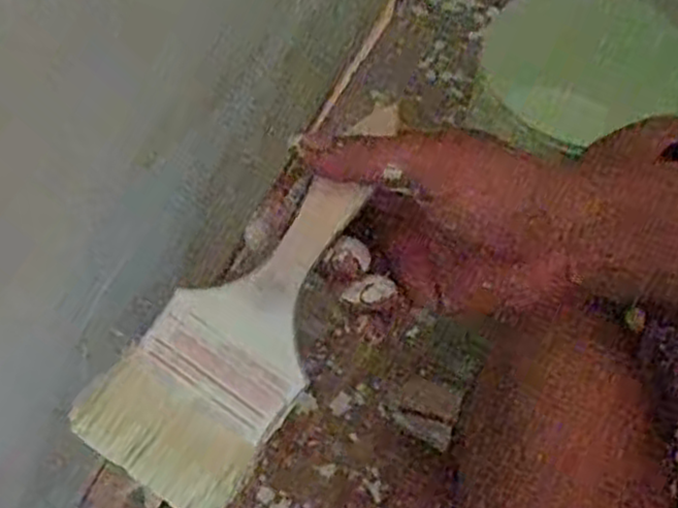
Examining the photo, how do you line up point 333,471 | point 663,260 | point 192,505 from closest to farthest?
point 192,505 < point 663,260 < point 333,471

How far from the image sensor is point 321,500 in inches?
22.31

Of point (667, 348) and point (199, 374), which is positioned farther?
point (667, 348)

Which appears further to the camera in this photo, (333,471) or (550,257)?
(333,471)

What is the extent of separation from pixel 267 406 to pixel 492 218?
0.508 ft

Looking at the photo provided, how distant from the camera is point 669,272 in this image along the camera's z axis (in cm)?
38.0

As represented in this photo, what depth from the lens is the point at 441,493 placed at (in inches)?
22.33

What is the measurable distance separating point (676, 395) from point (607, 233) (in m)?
0.092

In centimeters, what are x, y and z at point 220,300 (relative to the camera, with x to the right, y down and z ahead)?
(-5.0, 2.0, 33.0)

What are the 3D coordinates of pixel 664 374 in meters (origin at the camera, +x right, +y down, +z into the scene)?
(0.164, 0.061, 0.399)

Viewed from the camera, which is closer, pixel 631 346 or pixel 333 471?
pixel 631 346

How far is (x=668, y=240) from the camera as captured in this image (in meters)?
0.373

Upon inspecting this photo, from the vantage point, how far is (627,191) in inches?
14.54

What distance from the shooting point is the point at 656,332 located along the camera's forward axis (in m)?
0.394

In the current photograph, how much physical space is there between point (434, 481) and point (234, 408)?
0.287m

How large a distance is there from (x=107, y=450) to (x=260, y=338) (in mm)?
80

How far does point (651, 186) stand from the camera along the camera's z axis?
1.197 ft

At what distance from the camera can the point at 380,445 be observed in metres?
0.583

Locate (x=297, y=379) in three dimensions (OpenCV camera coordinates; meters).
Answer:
(-0.017, 0.053, 0.330)

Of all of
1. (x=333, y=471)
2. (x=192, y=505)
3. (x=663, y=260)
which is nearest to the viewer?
(x=192, y=505)

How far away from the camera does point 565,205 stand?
0.385 m

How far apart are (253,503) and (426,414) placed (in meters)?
0.145

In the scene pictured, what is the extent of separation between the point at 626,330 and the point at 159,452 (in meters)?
0.238
